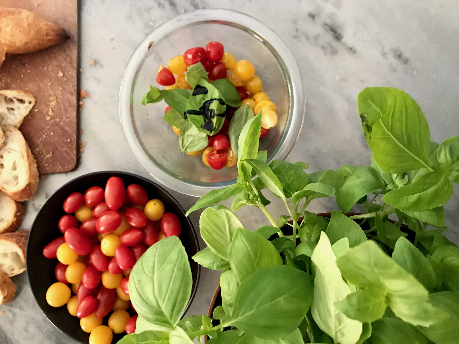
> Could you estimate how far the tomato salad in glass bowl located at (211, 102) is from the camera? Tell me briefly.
Looks like 17.0 in.
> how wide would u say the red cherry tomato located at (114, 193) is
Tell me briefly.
Roughly 0.8 in.
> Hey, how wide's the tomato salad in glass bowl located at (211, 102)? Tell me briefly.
4.6 in, roughly.
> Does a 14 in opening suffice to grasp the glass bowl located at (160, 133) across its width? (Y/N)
Y
